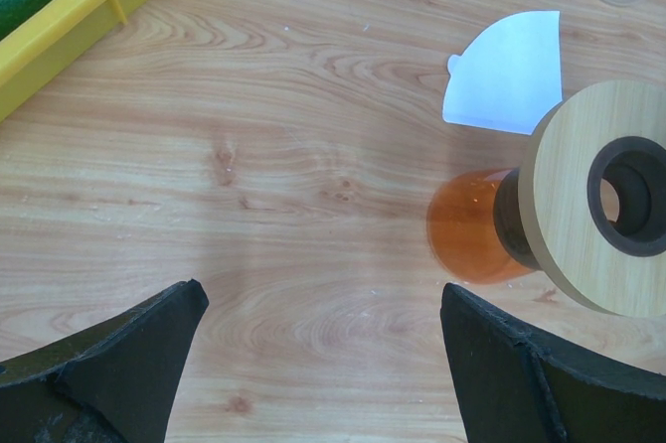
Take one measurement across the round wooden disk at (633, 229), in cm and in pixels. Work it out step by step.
Physical size ~ 11.7 cm
Opposite edges: (583, 91), (663, 313)
Size in the image = sqrt((663 - 583)**2 + (313 - 91)**2) = 236 px
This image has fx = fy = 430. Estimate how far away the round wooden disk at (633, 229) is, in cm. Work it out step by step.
Distance = focal length * physical size / size in the image = 430 * 11.7 / 236 = 21.3 cm
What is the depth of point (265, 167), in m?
0.31
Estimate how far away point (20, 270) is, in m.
0.27
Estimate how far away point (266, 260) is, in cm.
30.9
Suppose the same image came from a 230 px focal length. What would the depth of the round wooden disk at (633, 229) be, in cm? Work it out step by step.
Distance = focal length * physical size / size in the image = 230 * 11.7 / 236 = 11.4 cm
